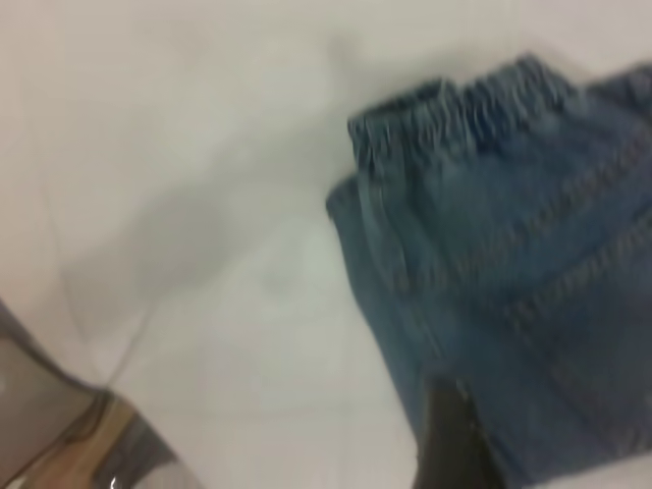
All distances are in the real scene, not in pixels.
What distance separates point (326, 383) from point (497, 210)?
17.2 cm

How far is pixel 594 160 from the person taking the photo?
417mm

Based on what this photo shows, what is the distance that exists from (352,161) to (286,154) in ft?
0.174

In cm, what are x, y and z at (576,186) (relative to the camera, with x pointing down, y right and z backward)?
(-4.3, 16.9, -41.4)

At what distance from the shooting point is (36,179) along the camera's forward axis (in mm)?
532

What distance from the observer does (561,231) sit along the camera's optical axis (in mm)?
412

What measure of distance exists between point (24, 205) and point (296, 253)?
0.805ft

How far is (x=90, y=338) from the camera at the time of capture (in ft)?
1.651

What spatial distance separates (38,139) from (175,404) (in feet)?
0.845

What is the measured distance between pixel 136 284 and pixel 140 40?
0.205 m

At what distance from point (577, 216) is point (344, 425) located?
0.214 metres

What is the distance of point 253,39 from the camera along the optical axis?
0.497 meters

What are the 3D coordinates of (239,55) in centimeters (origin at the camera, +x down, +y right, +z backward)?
(-15.7, -6.5, -49.8)

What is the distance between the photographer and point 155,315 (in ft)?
1.610

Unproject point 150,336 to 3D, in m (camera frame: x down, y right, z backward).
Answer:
(0.067, -0.135, -0.490)

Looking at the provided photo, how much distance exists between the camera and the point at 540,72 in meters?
0.435

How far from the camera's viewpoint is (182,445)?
473 millimetres

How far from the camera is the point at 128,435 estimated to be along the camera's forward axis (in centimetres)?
48.6
